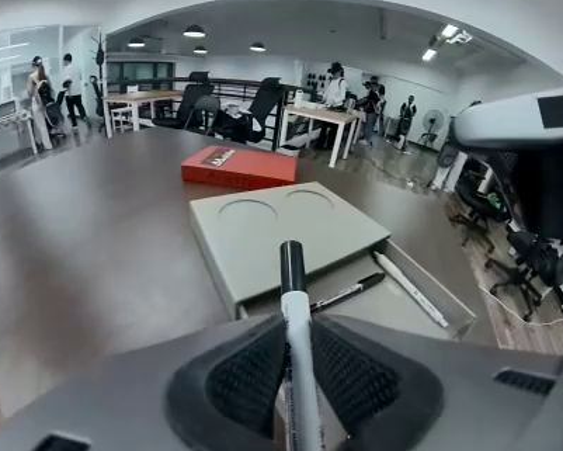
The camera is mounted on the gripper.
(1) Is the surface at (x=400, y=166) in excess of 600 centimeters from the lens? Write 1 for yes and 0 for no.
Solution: 0
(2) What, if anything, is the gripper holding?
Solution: The gripper is holding a white marker with a black cap.
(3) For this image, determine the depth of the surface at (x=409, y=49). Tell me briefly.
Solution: About 371.2 centimeters from the camera.
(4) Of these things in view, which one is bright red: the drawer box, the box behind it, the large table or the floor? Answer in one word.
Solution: Box
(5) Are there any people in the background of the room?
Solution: Yes, several people.
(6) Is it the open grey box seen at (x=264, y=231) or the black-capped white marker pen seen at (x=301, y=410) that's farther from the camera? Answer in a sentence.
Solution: That would be the open grey box.
